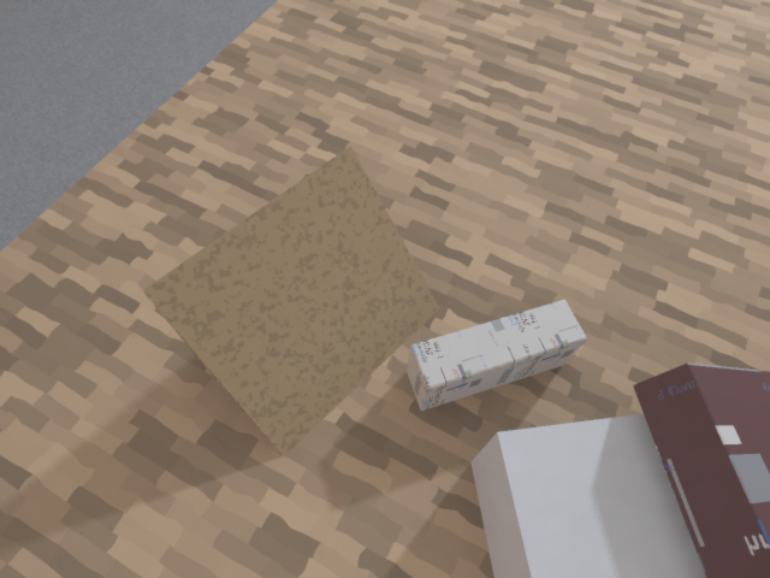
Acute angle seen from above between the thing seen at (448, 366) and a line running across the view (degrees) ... 18
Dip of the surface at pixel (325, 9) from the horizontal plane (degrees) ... 0
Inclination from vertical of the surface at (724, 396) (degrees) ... 64
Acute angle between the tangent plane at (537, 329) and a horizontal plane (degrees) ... 0
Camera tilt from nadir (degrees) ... 30
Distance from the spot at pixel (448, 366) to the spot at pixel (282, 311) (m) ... 0.08
